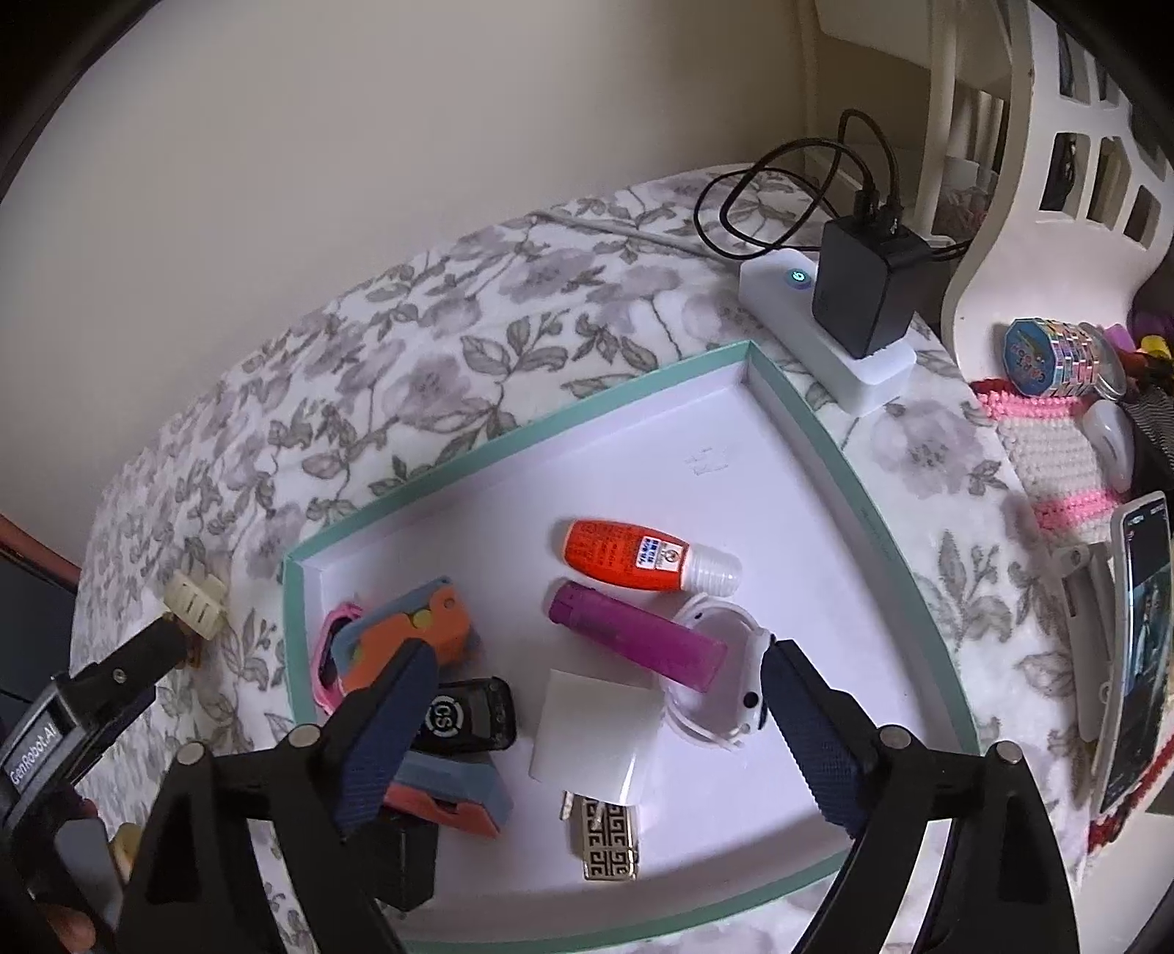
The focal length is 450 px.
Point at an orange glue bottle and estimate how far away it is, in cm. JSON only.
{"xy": [625, 555], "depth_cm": 18.8}
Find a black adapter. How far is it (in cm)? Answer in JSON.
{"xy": [870, 282], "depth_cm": 15.0}
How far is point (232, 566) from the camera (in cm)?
28.0
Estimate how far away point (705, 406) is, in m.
0.232
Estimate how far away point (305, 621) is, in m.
0.222
